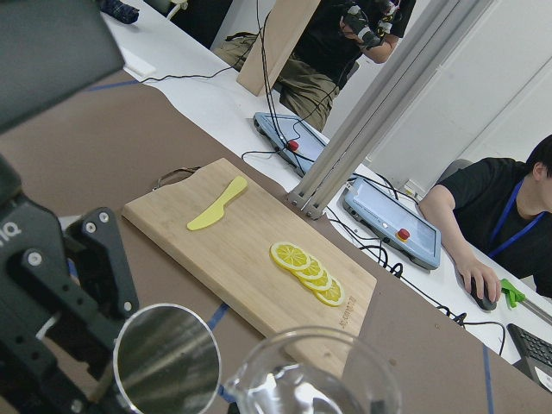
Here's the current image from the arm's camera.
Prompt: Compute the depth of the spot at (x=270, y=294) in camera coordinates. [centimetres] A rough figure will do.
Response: 50 centimetres.

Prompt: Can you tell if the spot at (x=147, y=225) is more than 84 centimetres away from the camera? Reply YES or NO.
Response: NO.

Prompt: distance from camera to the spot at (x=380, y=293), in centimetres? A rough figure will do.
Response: 65 centimetres.

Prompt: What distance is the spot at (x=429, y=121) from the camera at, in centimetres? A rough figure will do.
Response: 238 centimetres.

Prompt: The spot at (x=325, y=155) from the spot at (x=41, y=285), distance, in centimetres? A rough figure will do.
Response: 53 centimetres.

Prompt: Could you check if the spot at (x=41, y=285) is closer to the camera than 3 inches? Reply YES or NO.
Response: NO.

